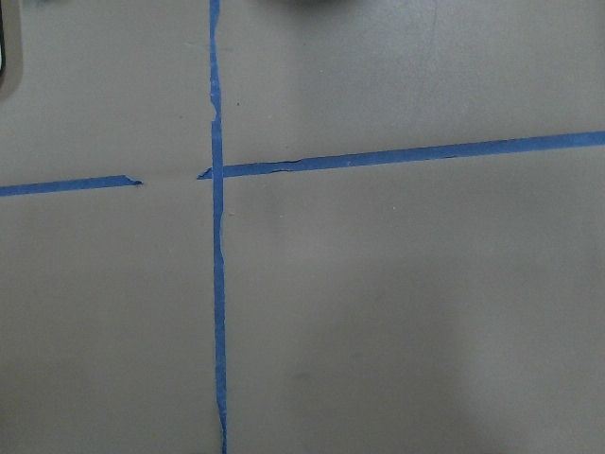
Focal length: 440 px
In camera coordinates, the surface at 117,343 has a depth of 393 mm.
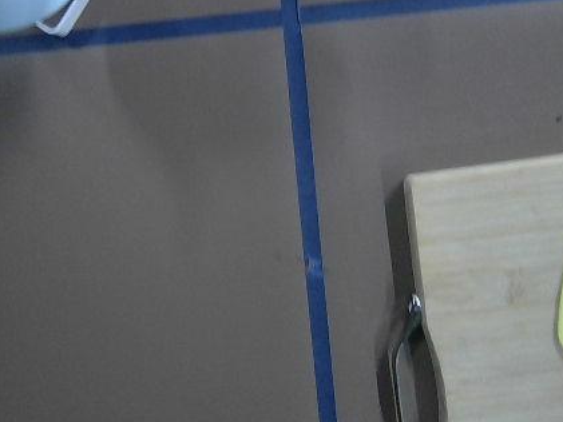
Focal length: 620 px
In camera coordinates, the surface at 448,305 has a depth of 330 mm.
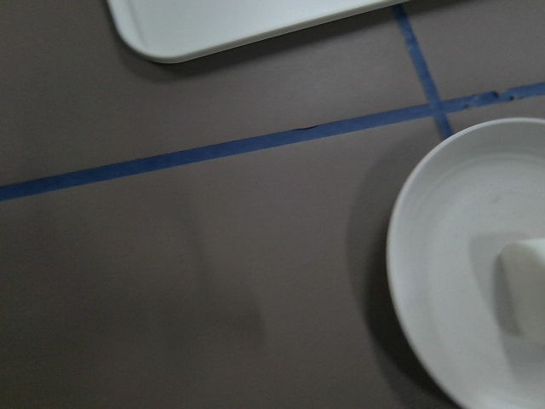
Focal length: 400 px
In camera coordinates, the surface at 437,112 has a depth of 285 mm.
